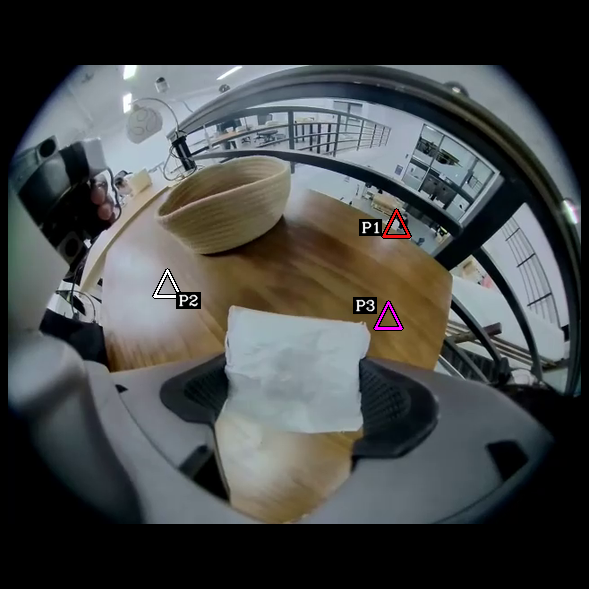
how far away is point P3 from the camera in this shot 16 centimeters.
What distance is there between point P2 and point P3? 37 centimeters.
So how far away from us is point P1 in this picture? 329 centimeters.
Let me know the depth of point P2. 20 centimeters.
